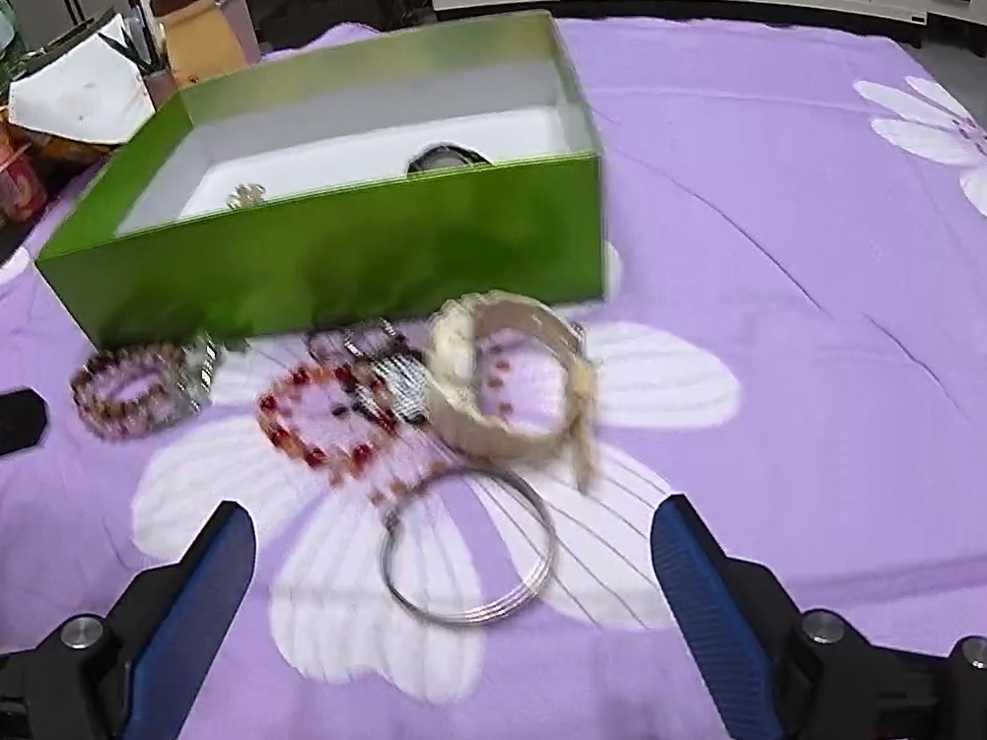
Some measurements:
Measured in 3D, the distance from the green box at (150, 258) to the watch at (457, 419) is 0.159m.
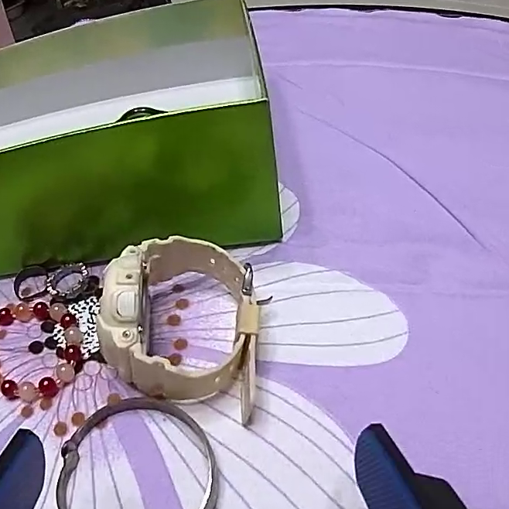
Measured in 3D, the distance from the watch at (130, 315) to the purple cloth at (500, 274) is 0.163m.
